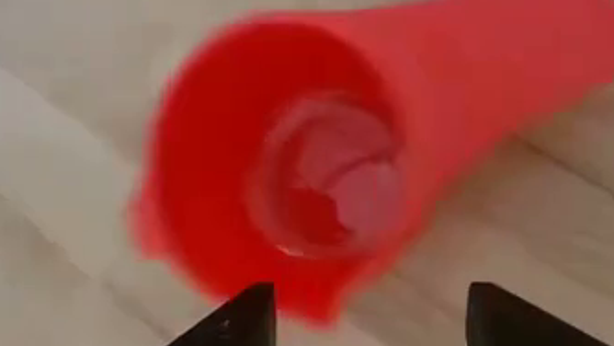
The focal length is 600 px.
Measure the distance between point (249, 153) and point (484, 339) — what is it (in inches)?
4.00

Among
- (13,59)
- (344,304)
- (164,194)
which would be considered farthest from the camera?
(13,59)

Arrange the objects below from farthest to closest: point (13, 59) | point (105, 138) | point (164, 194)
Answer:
1. point (13, 59)
2. point (105, 138)
3. point (164, 194)

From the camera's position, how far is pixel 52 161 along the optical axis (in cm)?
24.2

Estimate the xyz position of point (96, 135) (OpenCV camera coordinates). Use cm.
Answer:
(-8.1, -1.4, 23.3)

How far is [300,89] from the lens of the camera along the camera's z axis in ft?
0.573

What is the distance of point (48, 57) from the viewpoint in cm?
24.7

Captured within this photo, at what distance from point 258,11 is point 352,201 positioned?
7.6cm

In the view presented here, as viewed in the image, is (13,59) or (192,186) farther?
(13,59)

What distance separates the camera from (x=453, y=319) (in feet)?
0.557

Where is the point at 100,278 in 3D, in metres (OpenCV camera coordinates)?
(-0.079, 0.040, 0.226)

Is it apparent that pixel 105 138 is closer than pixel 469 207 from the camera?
No

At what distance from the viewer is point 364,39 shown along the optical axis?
136 millimetres

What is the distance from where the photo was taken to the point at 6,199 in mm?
251

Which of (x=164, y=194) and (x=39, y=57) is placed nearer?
(x=164, y=194)

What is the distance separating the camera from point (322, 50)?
0.514 ft

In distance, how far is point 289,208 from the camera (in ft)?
0.597

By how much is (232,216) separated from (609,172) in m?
0.105

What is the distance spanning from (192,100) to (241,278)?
4.9cm

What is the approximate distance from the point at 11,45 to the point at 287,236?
0.521ft

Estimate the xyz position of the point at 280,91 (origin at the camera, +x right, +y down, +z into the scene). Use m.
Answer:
(-0.008, -0.023, 0.174)

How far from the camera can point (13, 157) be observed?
9.87 inches
